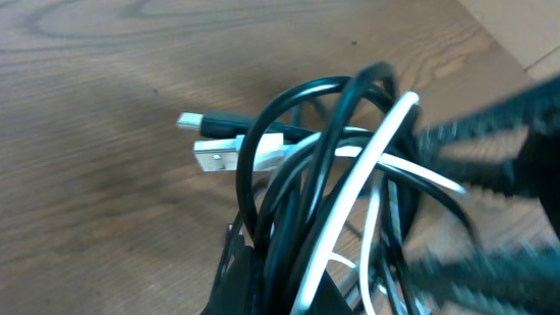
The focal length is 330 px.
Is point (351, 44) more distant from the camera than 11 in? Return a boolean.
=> true
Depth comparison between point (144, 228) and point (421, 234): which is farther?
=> point (421, 234)
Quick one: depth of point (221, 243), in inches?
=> ~12.2 in
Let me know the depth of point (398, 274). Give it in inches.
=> ~4.7 in
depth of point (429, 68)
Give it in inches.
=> ~22.3 in
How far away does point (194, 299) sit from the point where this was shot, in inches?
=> ~11.1 in
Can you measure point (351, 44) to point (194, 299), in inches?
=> ~16.8 in
